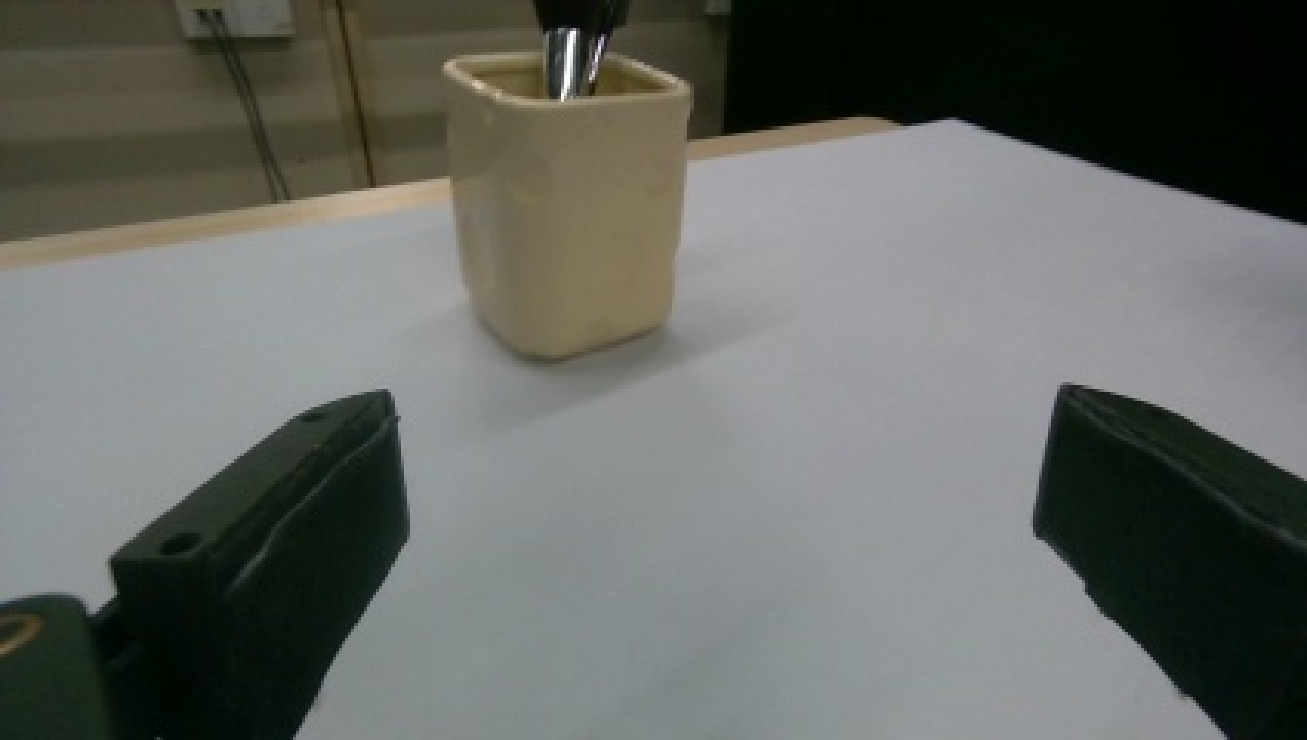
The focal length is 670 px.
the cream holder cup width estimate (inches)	3.7
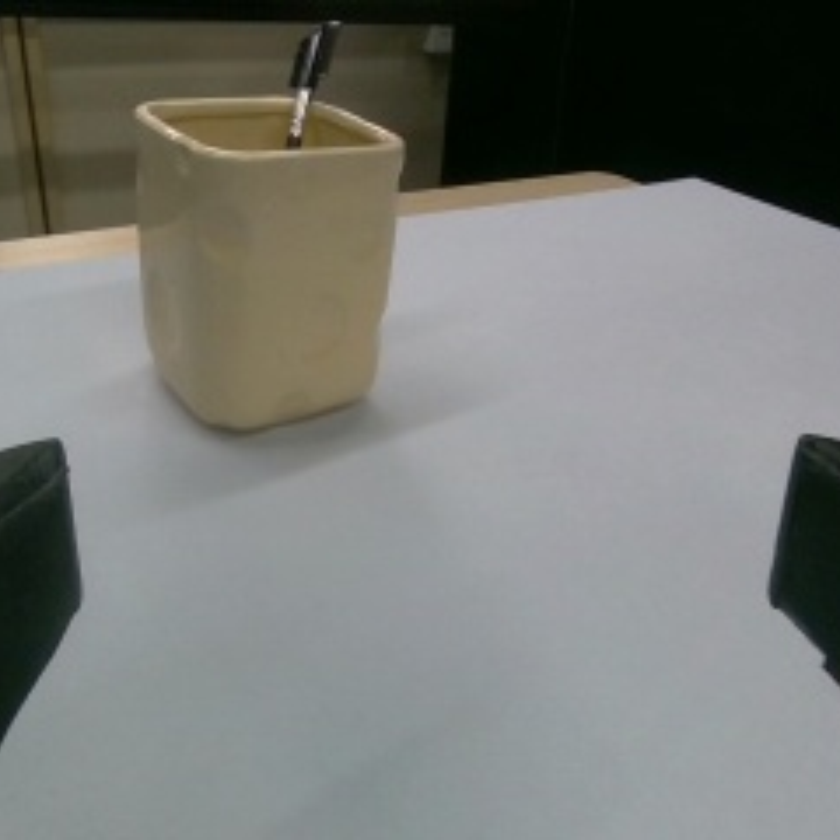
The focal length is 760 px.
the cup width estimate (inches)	3.7
